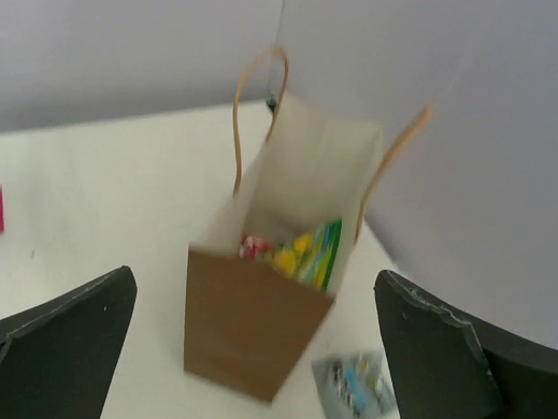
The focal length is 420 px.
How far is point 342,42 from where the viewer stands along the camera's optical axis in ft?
2.224

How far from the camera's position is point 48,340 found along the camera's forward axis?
0.091m

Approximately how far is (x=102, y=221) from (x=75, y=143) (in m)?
0.176

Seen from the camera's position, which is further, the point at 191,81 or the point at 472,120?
the point at 191,81

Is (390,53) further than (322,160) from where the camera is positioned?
Yes

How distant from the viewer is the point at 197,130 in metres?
0.778

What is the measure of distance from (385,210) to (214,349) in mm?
381

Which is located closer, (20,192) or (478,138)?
(478,138)

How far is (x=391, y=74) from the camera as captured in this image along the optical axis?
60.2 cm

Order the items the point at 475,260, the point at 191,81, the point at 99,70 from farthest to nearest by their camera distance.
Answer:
the point at 191,81
the point at 99,70
the point at 475,260

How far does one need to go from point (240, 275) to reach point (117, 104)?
23.43 inches

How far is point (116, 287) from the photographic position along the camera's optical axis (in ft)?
0.429

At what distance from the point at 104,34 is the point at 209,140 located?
0.766ft

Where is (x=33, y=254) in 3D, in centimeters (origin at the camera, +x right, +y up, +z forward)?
(-32.8, -6.0, 55.1)

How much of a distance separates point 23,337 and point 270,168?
1.356 ft

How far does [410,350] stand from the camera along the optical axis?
114 millimetres

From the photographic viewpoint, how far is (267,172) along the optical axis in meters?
0.495

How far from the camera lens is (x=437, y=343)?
96 millimetres

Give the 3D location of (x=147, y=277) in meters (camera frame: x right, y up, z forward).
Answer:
(-0.177, -0.093, 0.562)

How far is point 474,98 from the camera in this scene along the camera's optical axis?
1.619 ft

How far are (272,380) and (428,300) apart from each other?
35.4 cm

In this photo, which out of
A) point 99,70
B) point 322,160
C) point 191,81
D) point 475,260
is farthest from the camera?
point 191,81

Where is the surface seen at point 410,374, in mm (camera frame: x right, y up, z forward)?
(36, -45, 114)
